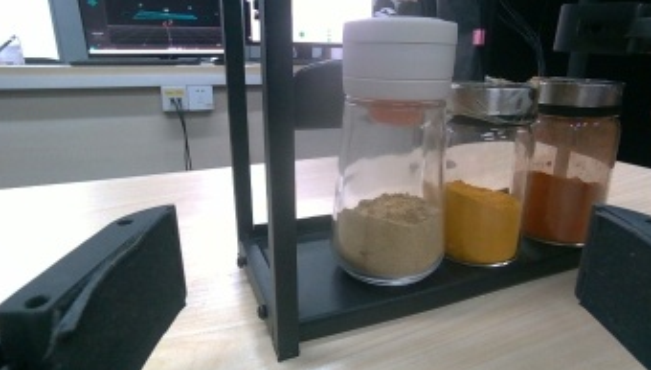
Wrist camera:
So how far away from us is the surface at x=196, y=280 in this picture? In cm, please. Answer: 27 cm
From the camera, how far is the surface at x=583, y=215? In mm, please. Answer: 299 mm
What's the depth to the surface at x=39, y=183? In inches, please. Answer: 56 in
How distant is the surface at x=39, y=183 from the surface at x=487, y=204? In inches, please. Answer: 62 in
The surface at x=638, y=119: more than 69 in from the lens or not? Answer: no
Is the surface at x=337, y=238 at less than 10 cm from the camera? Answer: no
